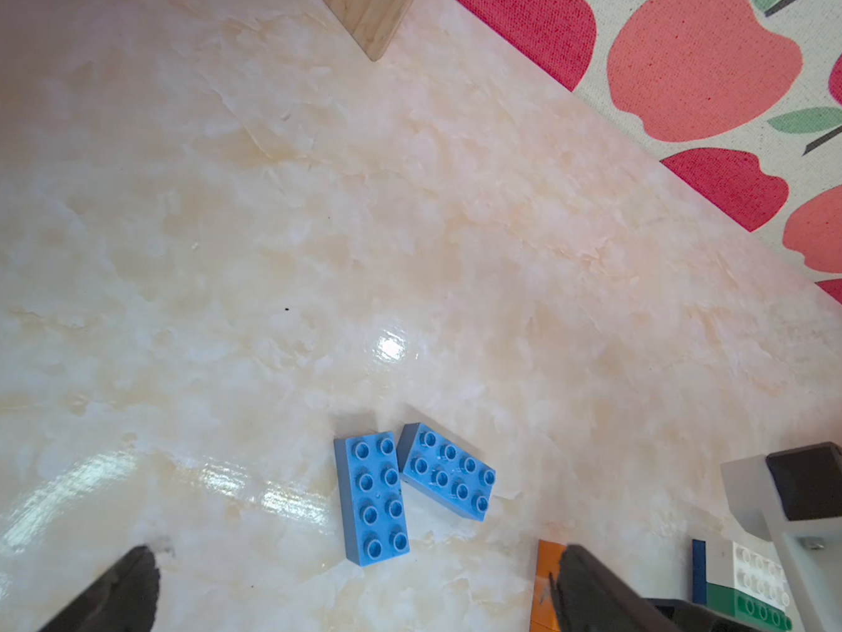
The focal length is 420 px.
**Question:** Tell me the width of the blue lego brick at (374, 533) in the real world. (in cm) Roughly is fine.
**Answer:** Approx. 3 cm

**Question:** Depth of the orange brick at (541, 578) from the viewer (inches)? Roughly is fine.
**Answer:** Approx. 11 in

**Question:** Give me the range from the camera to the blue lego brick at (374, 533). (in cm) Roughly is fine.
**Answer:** Approx. 23 cm

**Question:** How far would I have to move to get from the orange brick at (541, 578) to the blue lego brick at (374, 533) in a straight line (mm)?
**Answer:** Approx. 140 mm

